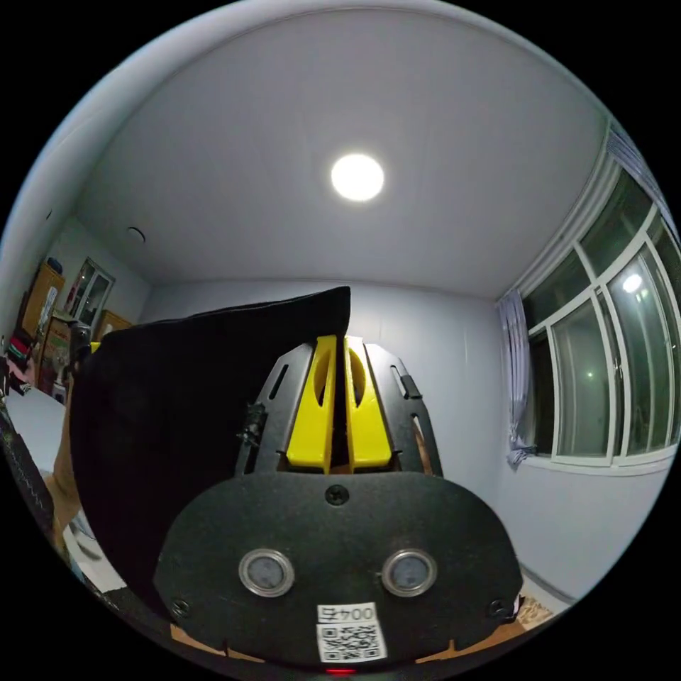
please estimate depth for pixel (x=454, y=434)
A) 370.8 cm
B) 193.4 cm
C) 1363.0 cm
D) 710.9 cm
B
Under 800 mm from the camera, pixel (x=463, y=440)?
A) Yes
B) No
B
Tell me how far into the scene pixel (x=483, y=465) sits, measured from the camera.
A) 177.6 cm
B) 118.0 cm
A
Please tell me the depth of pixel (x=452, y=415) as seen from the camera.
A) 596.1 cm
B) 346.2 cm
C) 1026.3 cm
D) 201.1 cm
D
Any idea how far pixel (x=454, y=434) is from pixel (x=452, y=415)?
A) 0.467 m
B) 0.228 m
B
